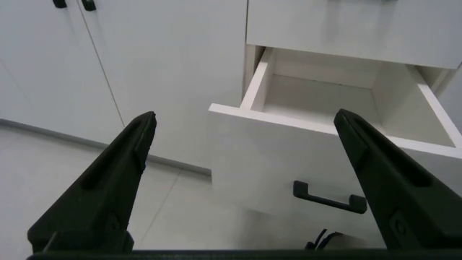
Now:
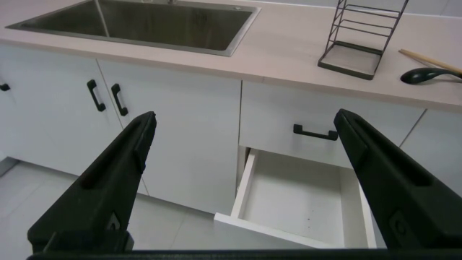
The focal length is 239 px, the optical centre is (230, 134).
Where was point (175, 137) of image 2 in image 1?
[159, 42]
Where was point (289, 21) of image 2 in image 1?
out of view
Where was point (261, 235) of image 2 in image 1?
[285, 126]
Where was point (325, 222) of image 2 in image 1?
hidden
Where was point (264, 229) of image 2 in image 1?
[290, 118]
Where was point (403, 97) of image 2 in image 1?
out of view
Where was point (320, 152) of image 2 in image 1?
[366, 38]
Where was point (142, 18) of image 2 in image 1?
out of view
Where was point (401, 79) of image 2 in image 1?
out of view
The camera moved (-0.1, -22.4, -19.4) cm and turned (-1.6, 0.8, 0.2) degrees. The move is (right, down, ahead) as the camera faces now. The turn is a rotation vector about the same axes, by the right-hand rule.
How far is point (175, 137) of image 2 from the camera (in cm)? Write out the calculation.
Match in image 1: (159, 42)
Lens distortion: small
With the camera's turn undone = (159, 42) rotated by (1.6, -0.8, -0.2) degrees = (154, 34)
Shift in y = 34 - 137 = -103 px
Pixels from centre = 34 - 134 = -100 px
Depth = (focal length × move down - pixels from centre × move ahead) / shift = (239 × (-22.4) - (-100) × (-19.4)) / (-103) = (-5353.6 - 1940) / (-103) = -7293.6 / (-103) = 70.8 cm
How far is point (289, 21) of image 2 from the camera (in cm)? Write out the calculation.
Match in image 1: out of view, so can't triangulate
Depth ≈ 74.7 cm
